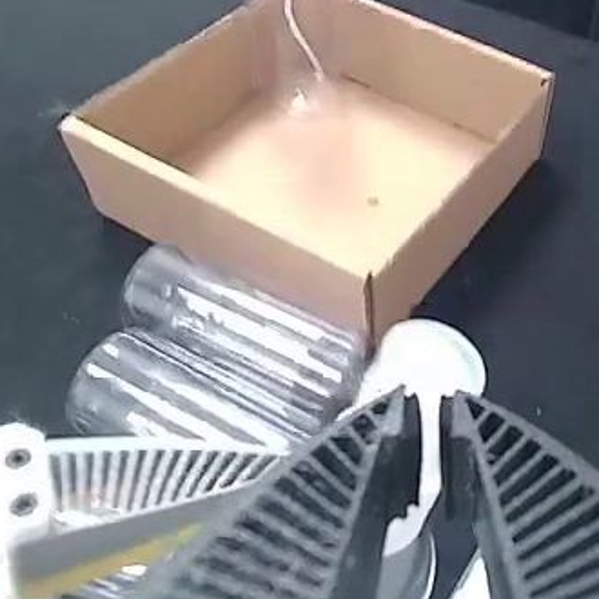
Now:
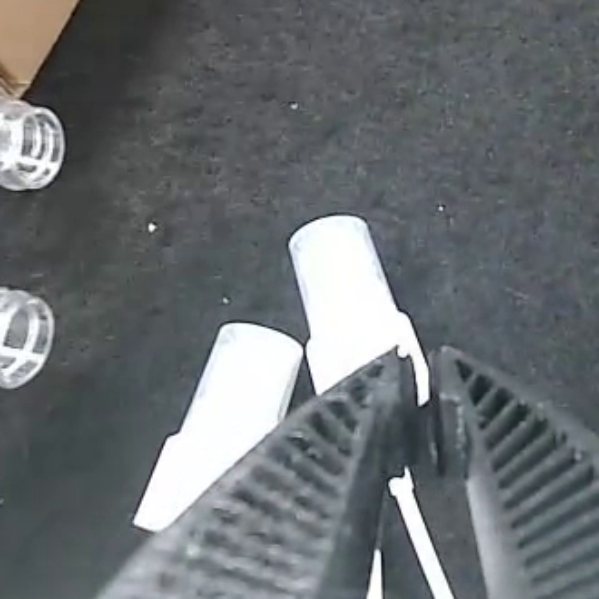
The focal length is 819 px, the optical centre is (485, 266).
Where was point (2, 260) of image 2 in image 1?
hidden
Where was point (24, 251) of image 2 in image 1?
hidden
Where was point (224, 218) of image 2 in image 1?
hidden
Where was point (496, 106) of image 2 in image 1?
out of view
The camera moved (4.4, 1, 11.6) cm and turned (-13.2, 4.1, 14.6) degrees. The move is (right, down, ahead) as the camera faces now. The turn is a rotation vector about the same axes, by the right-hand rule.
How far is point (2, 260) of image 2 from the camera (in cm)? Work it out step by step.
Match in image 1: hidden, so can't triangulate
Estimated depth: about 18.3 cm
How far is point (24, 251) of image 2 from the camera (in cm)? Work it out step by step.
Match in image 1: hidden, so can't triangulate
Estimated depth: about 18.4 cm
